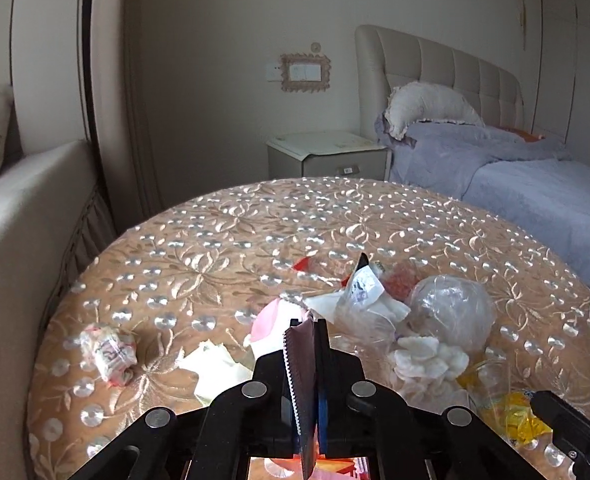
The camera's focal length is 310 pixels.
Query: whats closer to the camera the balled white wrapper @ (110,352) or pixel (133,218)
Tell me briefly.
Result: The balled white wrapper @ (110,352) is closer to the camera.
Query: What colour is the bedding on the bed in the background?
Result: The bedding is a greyish blue.
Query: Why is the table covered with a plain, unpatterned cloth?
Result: It isn't plain; the cover has a leafy, raised pattern.
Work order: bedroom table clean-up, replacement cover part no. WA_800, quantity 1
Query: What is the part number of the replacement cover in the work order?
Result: The replacement cover's part number is WA_800.
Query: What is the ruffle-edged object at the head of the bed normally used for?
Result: It is a pillow, normally used to rest your head on while lying down.
